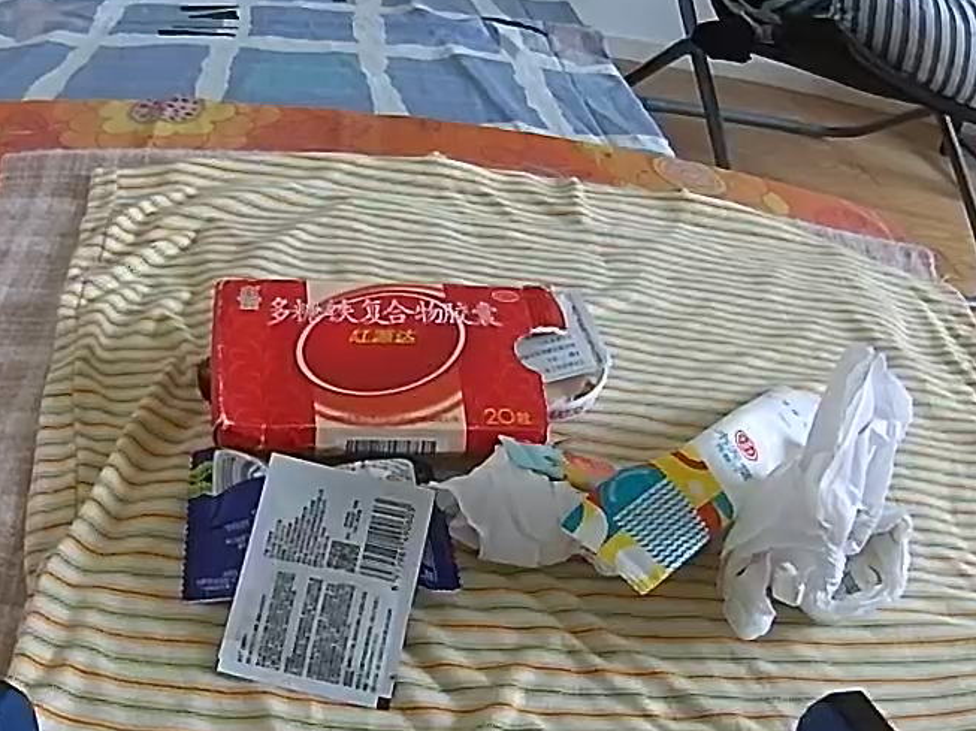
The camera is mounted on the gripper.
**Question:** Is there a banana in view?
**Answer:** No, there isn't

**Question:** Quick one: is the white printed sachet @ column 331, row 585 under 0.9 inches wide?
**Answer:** no

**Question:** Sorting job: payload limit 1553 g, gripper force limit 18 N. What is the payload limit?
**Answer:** 1553 g

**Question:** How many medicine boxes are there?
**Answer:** Just one

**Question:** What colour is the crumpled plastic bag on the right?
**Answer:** The crumpled plastic bag is white.

